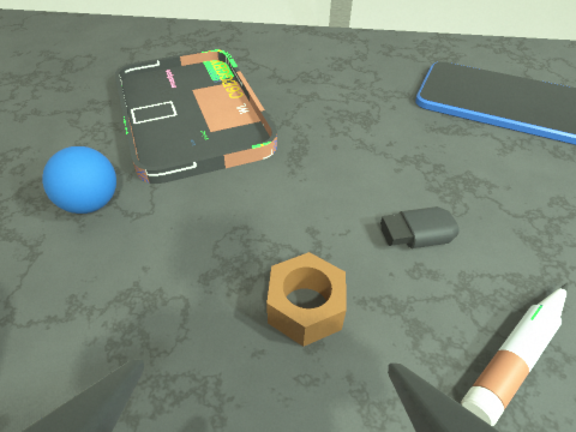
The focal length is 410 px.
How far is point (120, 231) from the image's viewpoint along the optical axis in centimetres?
25.9

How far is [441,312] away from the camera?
224 mm

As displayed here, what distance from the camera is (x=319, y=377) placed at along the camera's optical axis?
199 millimetres

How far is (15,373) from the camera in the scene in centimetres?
19.6

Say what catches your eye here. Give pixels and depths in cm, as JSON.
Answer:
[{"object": "phone", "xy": [531, 107], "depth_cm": 34.5}, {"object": "nut", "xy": [312, 279], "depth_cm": 22.5}, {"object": "ball", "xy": [79, 179], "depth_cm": 23.9}, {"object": "marker", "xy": [515, 359], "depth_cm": 19.3}, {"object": "plug", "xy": [420, 227], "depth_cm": 24.7}, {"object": "tray", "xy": [191, 117], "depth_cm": 34.0}]

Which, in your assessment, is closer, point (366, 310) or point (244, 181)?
point (366, 310)

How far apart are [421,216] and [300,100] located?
16.6 cm

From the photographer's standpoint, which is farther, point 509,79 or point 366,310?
point 509,79

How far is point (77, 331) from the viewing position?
0.21m

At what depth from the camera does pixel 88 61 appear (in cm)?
40.9

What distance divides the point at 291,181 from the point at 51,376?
18.2 cm

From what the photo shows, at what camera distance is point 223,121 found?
0.34m

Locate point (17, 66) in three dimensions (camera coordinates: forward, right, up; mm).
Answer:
(402, -270, 149)

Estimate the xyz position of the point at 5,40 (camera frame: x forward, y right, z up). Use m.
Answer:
(0.441, -0.310, 0.193)

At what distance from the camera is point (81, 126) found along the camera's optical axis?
334mm

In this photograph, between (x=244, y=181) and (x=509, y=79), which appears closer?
(x=244, y=181)

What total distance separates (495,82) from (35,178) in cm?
38.2

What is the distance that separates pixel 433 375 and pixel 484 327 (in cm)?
4.1
